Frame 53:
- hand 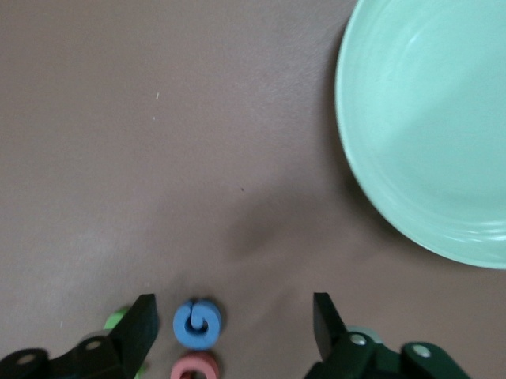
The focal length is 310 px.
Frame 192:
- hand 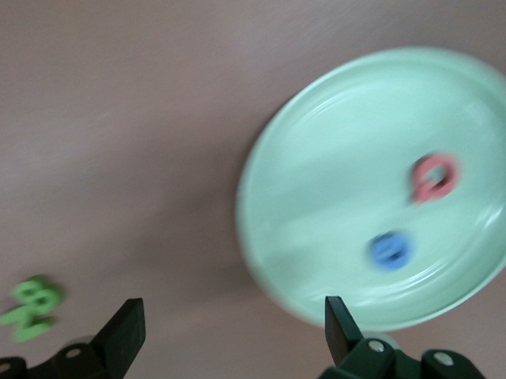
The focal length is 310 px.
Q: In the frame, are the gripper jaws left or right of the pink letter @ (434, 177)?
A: left
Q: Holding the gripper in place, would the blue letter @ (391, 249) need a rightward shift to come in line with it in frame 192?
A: Nope.
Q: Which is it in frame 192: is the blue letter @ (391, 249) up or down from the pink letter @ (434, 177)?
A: down
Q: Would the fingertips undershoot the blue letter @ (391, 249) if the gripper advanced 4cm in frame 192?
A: Yep.
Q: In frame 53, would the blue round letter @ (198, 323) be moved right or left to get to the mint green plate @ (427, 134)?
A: right
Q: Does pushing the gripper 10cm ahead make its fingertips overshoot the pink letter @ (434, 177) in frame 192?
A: Yep.
